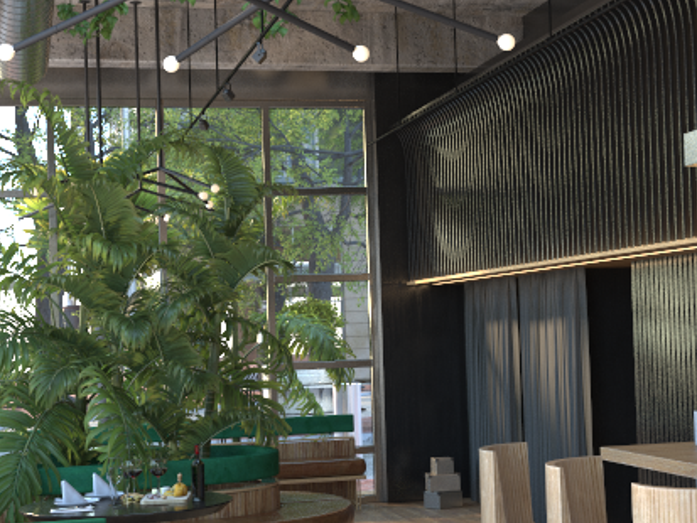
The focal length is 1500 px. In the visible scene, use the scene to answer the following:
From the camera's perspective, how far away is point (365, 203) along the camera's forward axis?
14222 millimetres

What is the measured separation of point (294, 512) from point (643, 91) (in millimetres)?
3438

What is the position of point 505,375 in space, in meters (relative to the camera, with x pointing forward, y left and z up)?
(12.71, -1.34, -0.97)

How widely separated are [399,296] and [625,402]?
3.36 m

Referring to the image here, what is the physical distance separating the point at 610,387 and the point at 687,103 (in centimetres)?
356

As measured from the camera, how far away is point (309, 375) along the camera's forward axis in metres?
14.0

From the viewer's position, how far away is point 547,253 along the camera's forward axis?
10.3 meters

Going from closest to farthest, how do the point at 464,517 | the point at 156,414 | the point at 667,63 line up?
the point at 667,63 < the point at 156,414 < the point at 464,517

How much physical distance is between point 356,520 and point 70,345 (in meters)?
3.87

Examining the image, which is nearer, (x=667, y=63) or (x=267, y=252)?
(x=667, y=63)

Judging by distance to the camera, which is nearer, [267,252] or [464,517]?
[267,252]

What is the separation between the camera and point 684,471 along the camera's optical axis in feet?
19.2

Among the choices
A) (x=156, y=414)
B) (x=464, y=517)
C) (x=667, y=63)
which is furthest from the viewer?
(x=464, y=517)

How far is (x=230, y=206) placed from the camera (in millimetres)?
10290

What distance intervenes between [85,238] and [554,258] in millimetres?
3122

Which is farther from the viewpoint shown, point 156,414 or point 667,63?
point 156,414

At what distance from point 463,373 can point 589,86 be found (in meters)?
5.15

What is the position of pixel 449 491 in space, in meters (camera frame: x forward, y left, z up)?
(13.33, -0.91, -2.06)

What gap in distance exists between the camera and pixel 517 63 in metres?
10.5

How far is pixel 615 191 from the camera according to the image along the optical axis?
9.12m

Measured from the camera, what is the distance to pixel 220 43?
13124 mm

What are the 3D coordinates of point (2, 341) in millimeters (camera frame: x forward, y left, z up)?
(9962, 2251, -526)

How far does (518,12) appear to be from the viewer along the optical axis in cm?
1355
